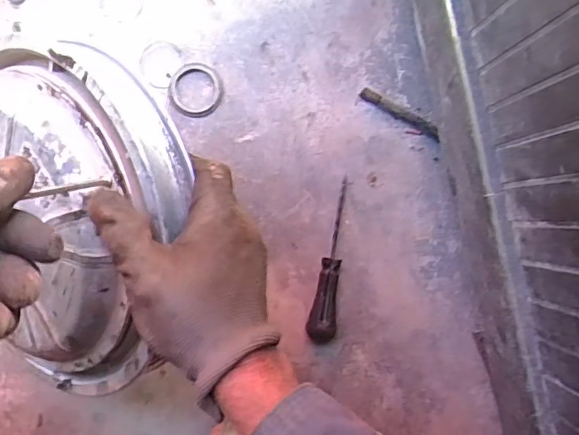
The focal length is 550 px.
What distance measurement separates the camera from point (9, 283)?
0.245 meters

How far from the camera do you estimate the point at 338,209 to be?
0.521 metres

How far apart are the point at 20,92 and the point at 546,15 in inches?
12.58

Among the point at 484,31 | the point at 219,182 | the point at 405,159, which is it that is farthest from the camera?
the point at 405,159

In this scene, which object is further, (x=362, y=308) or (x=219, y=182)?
(x=362, y=308)

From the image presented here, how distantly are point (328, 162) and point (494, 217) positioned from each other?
0.532ft

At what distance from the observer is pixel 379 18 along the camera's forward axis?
0.516 metres

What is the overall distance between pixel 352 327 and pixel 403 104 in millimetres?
216

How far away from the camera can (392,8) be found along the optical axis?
51.7 centimetres

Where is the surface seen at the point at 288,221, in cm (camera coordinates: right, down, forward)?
(-0.2, 0.4, 52.1)

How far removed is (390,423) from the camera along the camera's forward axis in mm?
535

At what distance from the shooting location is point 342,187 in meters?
0.520

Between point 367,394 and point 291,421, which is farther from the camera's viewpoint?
point 367,394

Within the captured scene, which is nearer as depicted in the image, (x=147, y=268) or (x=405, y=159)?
(x=147, y=268)

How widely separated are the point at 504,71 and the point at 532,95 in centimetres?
3.7

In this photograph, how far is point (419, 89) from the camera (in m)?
0.517

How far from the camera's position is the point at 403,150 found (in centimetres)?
52.1

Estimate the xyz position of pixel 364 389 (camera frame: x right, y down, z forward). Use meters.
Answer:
(0.071, 0.164, 0.530)

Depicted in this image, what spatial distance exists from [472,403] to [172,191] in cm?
37.1

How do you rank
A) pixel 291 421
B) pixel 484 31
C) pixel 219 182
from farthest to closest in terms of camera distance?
pixel 484 31 > pixel 219 182 > pixel 291 421

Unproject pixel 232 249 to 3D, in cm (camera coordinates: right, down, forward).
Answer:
(-3.4, 1.9, 32.4)

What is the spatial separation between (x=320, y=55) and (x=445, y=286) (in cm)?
24.8

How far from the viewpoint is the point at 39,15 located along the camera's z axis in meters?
0.507
